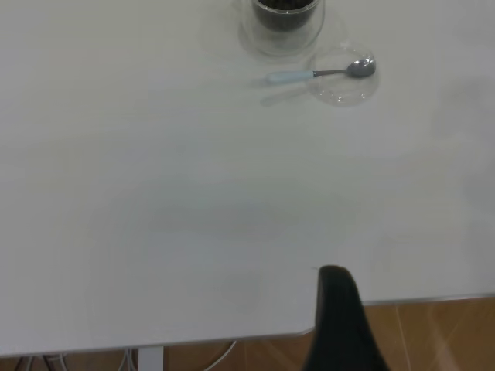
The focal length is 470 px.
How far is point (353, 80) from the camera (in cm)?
58.0
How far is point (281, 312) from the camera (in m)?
0.460
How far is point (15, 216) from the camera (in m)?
0.498
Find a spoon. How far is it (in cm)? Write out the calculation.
Location: (361, 69)
Opposite edges: (269, 82), (375, 66)
Apparent size = sqrt((375 - 269)^2 + (82 - 66)^2) = 107 px
True size ≈ 13.2 cm
Depth = focal length * true size / apparent size = 470 * 13.2 / 107 = 58.0 cm
